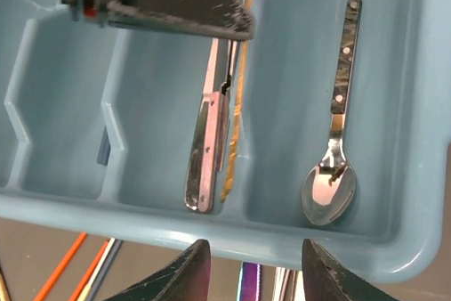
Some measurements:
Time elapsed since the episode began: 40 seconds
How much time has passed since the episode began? 40 seconds have passed since the episode began.
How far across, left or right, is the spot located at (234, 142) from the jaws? left by 1.9 cm
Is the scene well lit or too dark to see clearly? Well lit
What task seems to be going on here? Sorting utensils in a tray
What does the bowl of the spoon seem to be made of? Shiny metal
